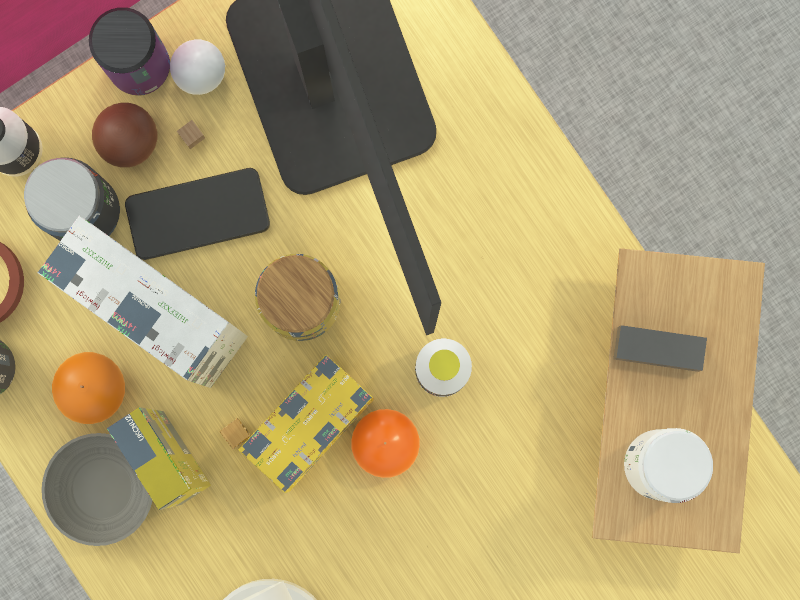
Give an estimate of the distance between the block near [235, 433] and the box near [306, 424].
~0.10 m
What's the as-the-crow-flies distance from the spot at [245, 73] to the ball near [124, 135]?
~0.15 m
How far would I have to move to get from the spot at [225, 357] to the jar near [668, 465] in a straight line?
~0.47 m
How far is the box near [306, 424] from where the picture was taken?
~1.83 m
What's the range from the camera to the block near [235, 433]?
~1.89 m
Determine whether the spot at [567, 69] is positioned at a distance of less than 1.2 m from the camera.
no
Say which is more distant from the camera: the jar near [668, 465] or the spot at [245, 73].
the spot at [245, 73]
